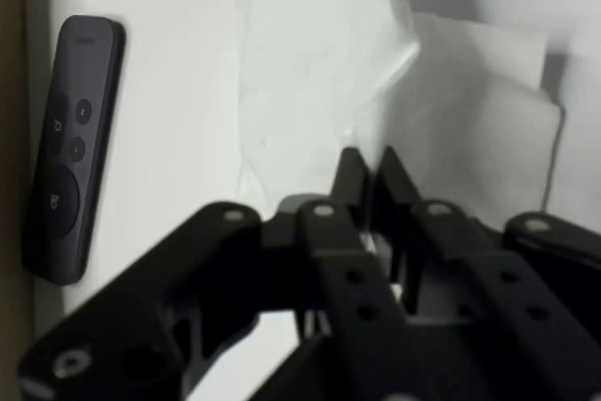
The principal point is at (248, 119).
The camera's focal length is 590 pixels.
Identify the black remote and give its position relative to the camera as x, y, z in inches, using the axes x right, y down, z forward.

[-3.2, -1.6, 12.0]

